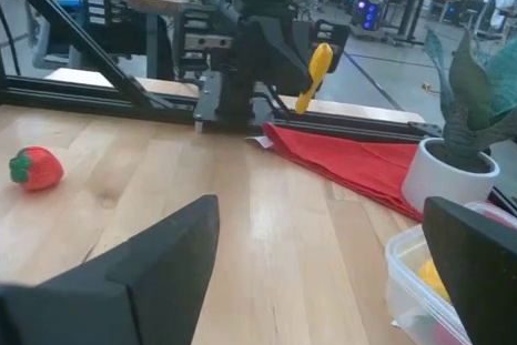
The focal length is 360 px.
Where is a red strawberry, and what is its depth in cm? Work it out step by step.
Pixel: (36, 169)
Edge pixels: (28, 148), (41, 188)
Size in pixels = sqrt((41 - 28)**2 + (188 - 148)**2) = 42 px
Actual size ~ 4.3 cm
Depth = focal length * actual size / size in pixels = 360 * 4.3 / 42 = 36.9 cm
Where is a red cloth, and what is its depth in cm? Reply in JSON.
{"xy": [366, 166], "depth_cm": 53.4}
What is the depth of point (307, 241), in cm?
38.3
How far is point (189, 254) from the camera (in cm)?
8.6
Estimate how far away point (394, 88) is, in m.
3.610
